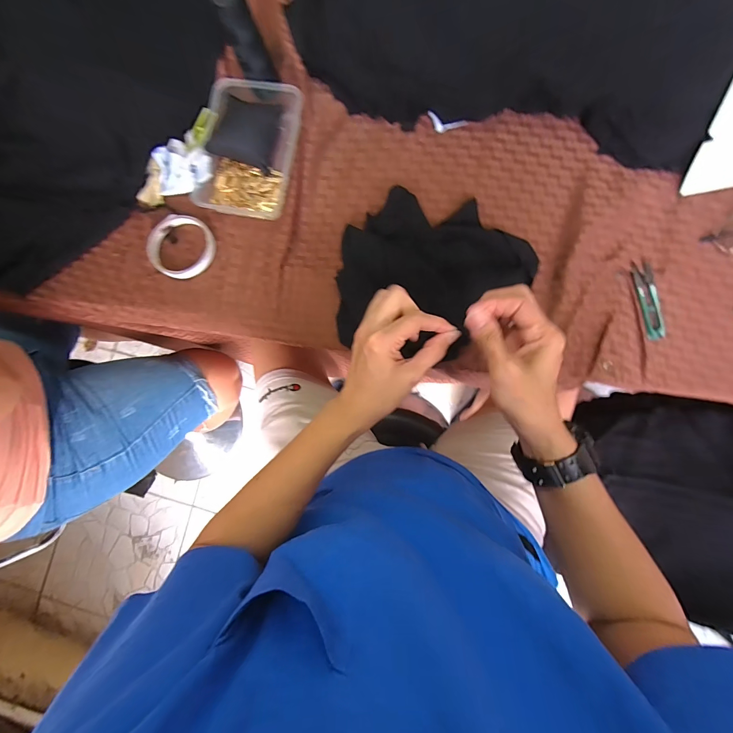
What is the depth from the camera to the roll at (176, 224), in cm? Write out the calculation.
Opposite edges: (145, 247), (216, 247)
Physical size across the line of sight ≈ 9.6 cm
Apparent size = 216 - 145 = 71 px
Focal length ≈ 340 px
Distance = focal length × physical size / apparent size = 340 × 9.6 / 71 = 46.0 cm
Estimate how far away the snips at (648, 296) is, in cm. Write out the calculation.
Opposite edges: (639, 263), (658, 341)
Physical size across the line of sight ≈ 10.2 cm
Apparent size = √((658 - 639)² + (341 - 263)²) = 80 px
Distance = focal length × physical size / apparent size = 340 × 10.2 / 80 = 43.3 cm
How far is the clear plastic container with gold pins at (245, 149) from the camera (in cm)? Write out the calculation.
Opposite edges: (262, 81), (235, 216)
Physical size across the line of sight ≈ 18.2 cm
Apparent size = √((262 - 235)² + (216 - 81)²) = 138 px
Distance = focal length × physical size / apparent size = 340 × 18.2 / 138 = 44.8 cm
